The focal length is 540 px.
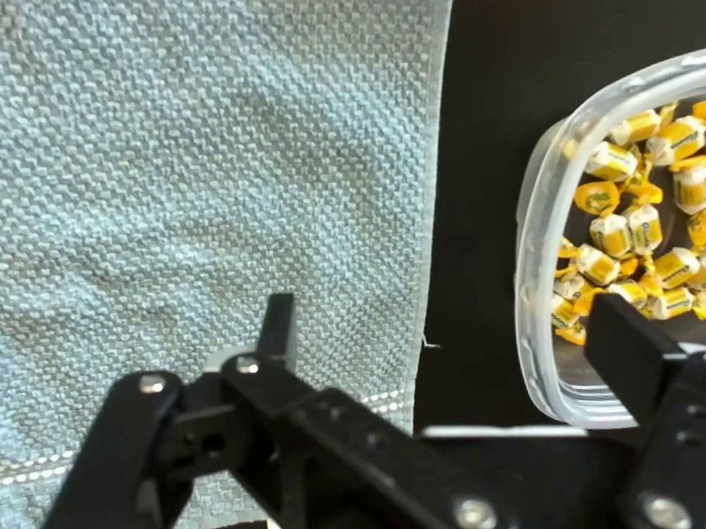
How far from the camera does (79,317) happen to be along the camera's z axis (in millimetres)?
233

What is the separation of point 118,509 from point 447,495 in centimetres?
4.7

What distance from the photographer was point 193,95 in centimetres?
21.0

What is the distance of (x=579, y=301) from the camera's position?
0.282 meters

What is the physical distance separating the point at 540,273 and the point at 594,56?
110 millimetres

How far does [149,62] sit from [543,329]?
0.193m

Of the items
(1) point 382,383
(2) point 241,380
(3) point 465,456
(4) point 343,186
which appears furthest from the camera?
(1) point 382,383

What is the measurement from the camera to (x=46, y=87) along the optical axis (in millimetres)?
198

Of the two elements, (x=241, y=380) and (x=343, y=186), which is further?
(x=343, y=186)

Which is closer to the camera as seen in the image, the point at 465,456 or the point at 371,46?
the point at 465,456

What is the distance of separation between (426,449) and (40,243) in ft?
0.646

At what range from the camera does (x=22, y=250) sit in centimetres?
21.7

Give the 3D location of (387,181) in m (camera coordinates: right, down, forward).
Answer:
(0.016, -0.038, 0.244)

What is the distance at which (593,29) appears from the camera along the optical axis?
0.810 feet

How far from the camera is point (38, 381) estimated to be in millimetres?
240

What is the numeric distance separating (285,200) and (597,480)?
0.178 m

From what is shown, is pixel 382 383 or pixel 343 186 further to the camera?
pixel 382 383

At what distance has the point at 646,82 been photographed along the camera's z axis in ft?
0.686

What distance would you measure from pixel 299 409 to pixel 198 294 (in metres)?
0.162

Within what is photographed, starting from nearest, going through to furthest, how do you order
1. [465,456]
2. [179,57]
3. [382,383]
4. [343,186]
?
[465,456]
[179,57]
[343,186]
[382,383]

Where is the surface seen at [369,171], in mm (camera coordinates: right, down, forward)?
(7, -41, 241)

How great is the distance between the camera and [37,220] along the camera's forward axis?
21.4cm

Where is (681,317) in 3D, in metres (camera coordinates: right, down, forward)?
(0.189, 0.030, 0.314)
